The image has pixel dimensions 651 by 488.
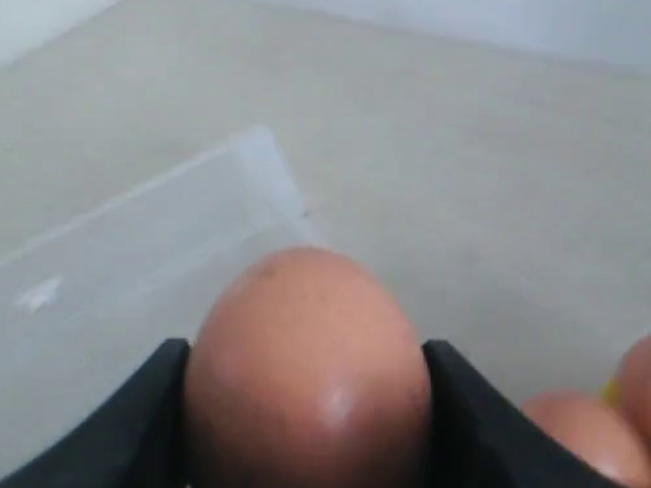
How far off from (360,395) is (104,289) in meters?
0.379

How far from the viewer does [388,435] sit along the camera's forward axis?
3.64 inches

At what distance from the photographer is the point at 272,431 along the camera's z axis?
89 mm

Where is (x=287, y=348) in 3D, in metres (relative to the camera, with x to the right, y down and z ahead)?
(-0.005, 0.015, 0.092)

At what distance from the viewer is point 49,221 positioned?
518 millimetres

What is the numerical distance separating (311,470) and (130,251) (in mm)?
389

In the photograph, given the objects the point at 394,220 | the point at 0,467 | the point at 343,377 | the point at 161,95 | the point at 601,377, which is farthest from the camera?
the point at 161,95

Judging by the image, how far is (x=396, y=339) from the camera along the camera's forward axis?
99 millimetres

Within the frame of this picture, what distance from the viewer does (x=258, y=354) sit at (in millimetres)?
92

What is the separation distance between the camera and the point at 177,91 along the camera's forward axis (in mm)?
644

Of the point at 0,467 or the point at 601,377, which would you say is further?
the point at 0,467

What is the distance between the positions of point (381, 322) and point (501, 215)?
0.302 metres

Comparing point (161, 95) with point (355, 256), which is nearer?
point (355, 256)

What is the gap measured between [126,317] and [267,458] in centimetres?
34.0

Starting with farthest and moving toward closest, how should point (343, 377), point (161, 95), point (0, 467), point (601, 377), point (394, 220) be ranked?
point (161, 95), point (394, 220), point (0, 467), point (601, 377), point (343, 377)

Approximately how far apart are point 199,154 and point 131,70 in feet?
0.827

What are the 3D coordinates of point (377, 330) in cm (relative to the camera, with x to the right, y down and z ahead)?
(0.8, 1.3, 9.7)

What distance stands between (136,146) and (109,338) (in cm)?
23.4

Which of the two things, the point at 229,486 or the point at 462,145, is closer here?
the point at 229,486

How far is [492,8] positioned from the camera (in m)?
0.483

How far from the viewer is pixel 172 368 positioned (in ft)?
0.340

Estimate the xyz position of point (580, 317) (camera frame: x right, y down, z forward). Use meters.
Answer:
(0.122, 0.035, 0.313)

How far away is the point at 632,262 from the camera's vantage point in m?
0.330
